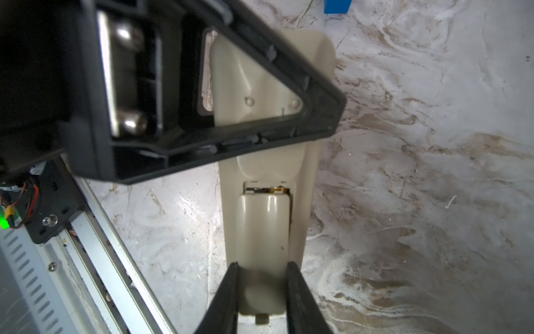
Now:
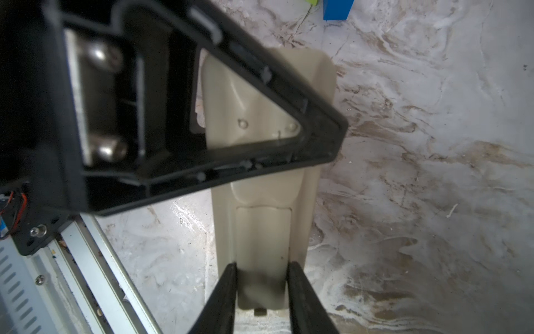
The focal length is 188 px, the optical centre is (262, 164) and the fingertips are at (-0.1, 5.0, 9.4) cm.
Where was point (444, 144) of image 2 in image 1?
[443, 136]
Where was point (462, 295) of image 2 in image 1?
[459, 283]
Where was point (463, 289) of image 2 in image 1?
[460, 278]
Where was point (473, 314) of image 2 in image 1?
[470, 302]
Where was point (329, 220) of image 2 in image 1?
[328, 210]
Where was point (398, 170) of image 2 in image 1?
[397, 162]
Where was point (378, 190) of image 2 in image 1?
[377, 182]
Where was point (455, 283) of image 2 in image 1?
[453, 272]
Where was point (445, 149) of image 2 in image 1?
[445, 141]
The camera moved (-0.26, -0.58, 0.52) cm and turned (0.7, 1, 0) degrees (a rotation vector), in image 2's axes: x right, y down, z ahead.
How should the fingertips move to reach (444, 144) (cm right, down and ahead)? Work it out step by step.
Same point in image 1: (443, 136)
Lens distortion: small
Corrected for the turn = (443, 136) rotated by (-0.7, -1, 0) degrees = (436, 139)
Shift in x = 436 - 444 = -8 px, too small to triangulate
Estimated depth ~ 20.7 cm
Right of the camera = (x - centre x) * depth / focal length = (444 - 262) * 20.7 / 188 = 20.0 cm
Down from the camera = (y - centre y) * depth / focal length = (144 - 164) * 20.7 / 188 = -2.2 cm
From the fingertips = (right, down, depth) - fingertips = (20.0, -2.2, 20.7) - (-0.1, 5.0, 9.4) = (20.1, -7.2, 11.3) cm
Between the fingers? no
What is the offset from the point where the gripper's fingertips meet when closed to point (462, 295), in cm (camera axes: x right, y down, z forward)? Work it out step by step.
Same point in image 1: (459, 283)
Lens distortion: small, but non-square pixels can throw off triangulation
Estimated depth ~ 18.2 cm
Right of the camera ~ 19.4 cm
Down from the camera ~ 11.8 cm
From the fingertips = (right, down, depth) - fingertips = (19.4, 11.8, 18.2) - (-0.1, 5.0, 9.4) = (19.5, 6.8, 8.8) cm
Between the fingers? no
